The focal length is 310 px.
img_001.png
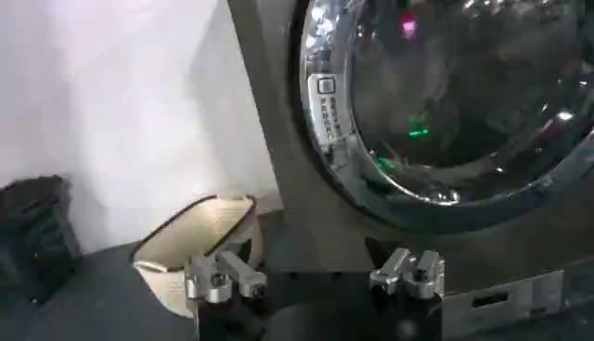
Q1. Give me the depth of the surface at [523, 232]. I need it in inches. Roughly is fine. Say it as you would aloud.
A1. Twenty-three inches

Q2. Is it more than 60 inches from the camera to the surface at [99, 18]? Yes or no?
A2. No

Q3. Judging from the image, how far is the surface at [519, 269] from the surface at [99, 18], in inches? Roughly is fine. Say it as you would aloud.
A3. Forty-seven inches

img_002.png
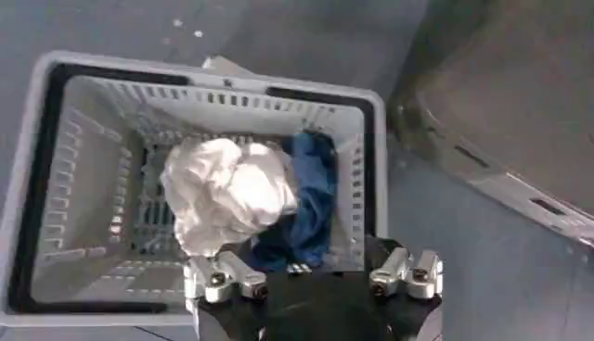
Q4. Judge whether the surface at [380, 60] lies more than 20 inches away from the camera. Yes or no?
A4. Yes

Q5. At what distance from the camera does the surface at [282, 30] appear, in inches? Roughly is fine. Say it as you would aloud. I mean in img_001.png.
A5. Sixteen inches

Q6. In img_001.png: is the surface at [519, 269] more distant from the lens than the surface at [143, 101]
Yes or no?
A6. No

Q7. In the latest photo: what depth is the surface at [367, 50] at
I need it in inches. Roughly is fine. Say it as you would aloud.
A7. Thirty inches

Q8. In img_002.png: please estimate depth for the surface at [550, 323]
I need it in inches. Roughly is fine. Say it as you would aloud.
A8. Twenty-eight inches

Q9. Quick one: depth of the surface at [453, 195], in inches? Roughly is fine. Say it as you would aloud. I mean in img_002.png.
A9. Twenty-eight inches

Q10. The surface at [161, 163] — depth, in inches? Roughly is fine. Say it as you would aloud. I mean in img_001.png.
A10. Forty inches

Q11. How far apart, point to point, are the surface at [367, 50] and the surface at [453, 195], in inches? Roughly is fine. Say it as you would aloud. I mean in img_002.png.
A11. Sixteen inches

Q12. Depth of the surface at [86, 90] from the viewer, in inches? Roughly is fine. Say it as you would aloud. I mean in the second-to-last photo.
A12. Thirty-six inches

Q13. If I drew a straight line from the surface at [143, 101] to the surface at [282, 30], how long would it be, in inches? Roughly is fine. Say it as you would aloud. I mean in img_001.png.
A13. Twenty-seven inches

